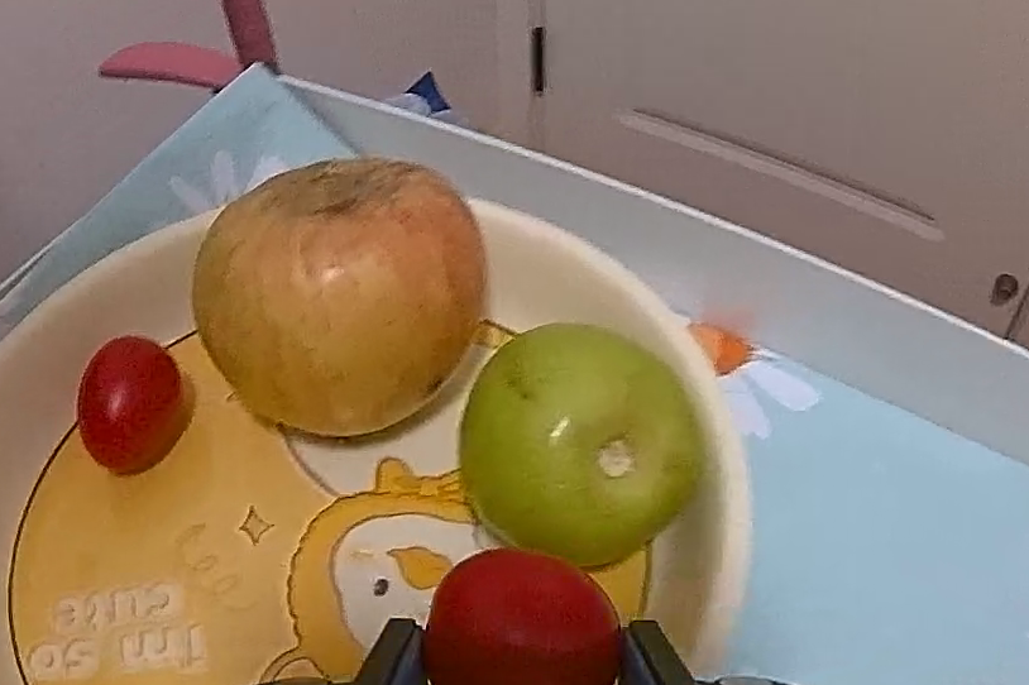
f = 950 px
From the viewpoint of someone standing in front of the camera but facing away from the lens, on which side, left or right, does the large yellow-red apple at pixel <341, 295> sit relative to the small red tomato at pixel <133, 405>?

Right.

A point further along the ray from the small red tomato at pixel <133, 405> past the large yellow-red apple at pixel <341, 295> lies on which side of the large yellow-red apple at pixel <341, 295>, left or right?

Right.

